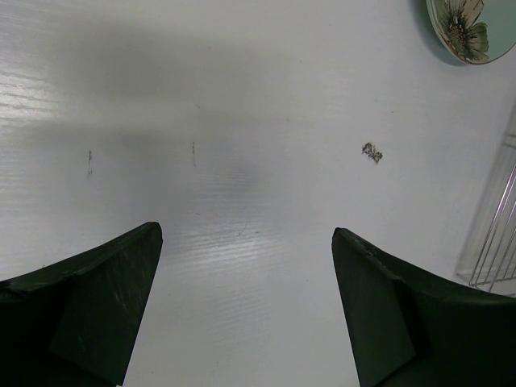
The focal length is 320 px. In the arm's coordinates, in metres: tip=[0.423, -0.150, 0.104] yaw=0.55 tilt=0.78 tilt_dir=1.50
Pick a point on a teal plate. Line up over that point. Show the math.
Teal plate: at (476, 30)
Where the gripper would land: (188, 190)
Gap right in the image ≈ 0.288 m
Gap up in the image ≈ 0.132 m
Image right, in the arm's axes = (cos(yaw), sin(yaw)) = (cos(0.55), sin(0.55)) = (0.853, 0.523)
Image up, in the arm's axes = (-sin(yaw), cos(yaw)) = (-0.523, 0.853)
Move = gap right * image right + gap up * image up = 0.288 * (0.853, 0.523) + 0.132 * (-0.523, 0.853) = (0.177, 0.263) m
Goal = tip + move = (0.423, -0.150) + (0.177, 0.263) = (0.600, 0.113) m
Distance to move = sqrt(0.177^2 + 0.263^2) = 0.317 m
Already lined up (within 0.02 m)? 0.317 >= 0.02, so no
